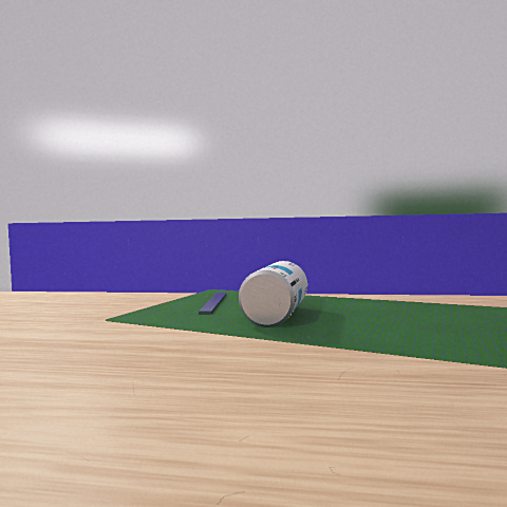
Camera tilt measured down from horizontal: 4°
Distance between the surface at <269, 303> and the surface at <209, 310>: 12 centimeters
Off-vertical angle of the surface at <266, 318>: 1°
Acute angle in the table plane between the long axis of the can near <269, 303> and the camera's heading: 15°
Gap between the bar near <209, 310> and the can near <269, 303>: 6 centimeters
